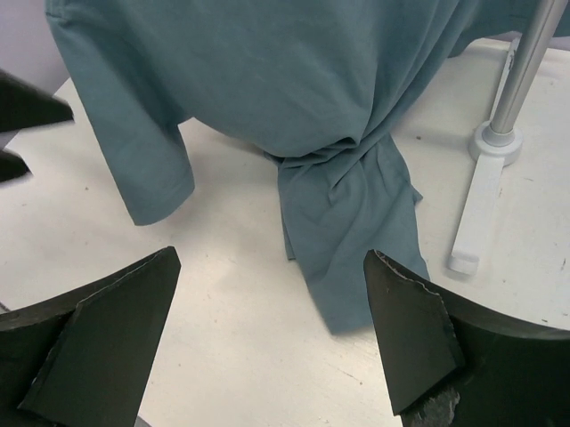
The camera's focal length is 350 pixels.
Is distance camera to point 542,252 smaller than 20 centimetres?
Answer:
no
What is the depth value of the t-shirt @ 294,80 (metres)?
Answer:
approximately 0.345 metres
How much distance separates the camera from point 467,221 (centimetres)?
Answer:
approximately 40.3 centimetres
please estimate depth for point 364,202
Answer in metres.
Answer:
approximately 0.429 metres
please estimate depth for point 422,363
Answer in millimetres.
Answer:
approximately 89 millimetres
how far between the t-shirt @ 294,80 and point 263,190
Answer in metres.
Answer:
approximately 0.192 metres
